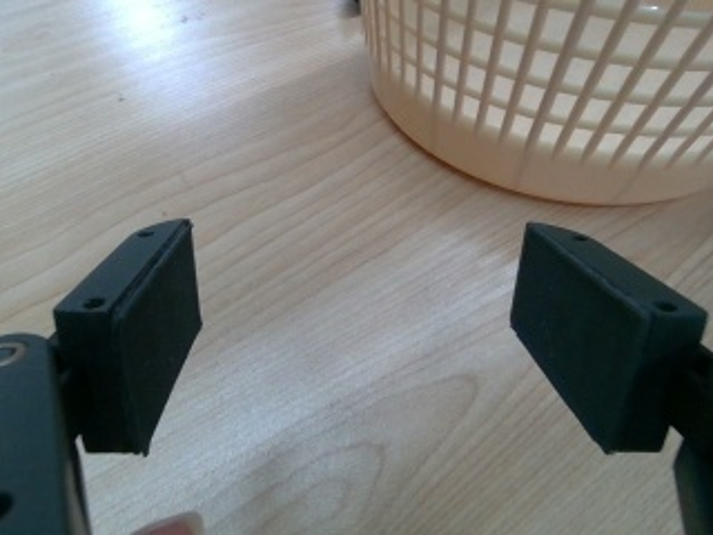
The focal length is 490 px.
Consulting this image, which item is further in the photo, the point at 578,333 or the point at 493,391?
the point at 493,391

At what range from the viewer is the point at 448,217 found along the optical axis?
7.65 inches

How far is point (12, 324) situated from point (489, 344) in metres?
0.165

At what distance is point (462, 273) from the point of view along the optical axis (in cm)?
17.9

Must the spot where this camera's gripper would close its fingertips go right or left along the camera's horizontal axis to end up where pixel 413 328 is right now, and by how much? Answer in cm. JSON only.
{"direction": "right", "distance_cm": 2.0}

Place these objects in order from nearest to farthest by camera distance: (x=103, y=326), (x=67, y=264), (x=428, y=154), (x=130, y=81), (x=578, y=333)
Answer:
(x=103, y=326) < (x=578, y=333) < (x=67, y=264) < (x=428, y=154) < (x=130, y=81)

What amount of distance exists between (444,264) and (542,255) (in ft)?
0.258

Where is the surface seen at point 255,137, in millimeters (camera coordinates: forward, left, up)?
(221, 47, 60)

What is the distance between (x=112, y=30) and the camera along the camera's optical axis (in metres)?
0.275

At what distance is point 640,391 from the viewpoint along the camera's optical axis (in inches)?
3.07

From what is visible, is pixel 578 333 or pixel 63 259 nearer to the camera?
pixel 578 333

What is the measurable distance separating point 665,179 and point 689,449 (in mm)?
139

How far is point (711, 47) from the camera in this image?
0.134 m

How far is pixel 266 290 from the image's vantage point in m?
0.173

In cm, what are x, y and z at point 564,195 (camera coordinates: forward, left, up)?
(19.2, -8.0, 2.8)

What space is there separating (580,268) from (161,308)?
0.251 ft

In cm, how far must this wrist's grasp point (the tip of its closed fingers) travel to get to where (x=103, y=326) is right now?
5.4

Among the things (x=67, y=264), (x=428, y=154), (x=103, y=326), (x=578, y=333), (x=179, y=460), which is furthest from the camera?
(x=428, y=154)

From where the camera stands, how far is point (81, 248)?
182 mm

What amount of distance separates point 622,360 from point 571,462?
0.255 ft

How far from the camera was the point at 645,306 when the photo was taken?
7.5cm

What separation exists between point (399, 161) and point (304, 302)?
0.081m

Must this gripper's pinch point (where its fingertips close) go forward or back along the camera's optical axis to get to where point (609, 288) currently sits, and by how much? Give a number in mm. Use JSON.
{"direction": "back", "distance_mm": 26}

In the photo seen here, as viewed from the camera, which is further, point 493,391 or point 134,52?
point 134,52

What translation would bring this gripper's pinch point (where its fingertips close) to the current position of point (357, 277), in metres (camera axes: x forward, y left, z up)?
(0.069, -0.002, -0.008)

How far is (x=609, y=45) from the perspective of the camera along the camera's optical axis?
13.5 cm

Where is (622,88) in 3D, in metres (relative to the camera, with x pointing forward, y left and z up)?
(0.147, -0.078, 0.053)
